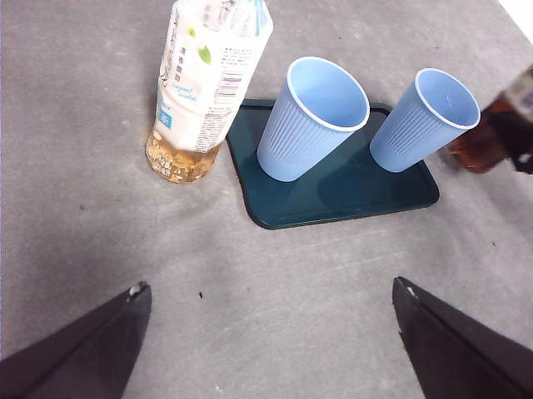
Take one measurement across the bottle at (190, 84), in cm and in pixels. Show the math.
Actual size ≈ 6.2 cm
Edge pixels: (159, 78), (243, 96)
Apparent size = √((243 - 159)² + (96 - 78)²) = 86 px
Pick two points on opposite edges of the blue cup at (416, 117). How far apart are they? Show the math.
Actual size ≈ 7.2 cm
Edge pixels: (403, 95), (437, 149)
Apparent size = √((437 - 403)² + (149 - 95)²) = 64 px
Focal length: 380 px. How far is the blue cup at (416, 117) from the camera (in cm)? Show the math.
Distance = focal length × actual size / apparent size = 380 × 7.2 / 64 = 42.8 cm
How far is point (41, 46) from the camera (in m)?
0.371
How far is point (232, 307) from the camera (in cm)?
32.2
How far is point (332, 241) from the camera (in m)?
0.396
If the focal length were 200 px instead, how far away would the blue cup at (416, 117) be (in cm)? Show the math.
Distance = focal length × actual size / apparent size = 200 × 7.2 / 64 = 22.5 cm
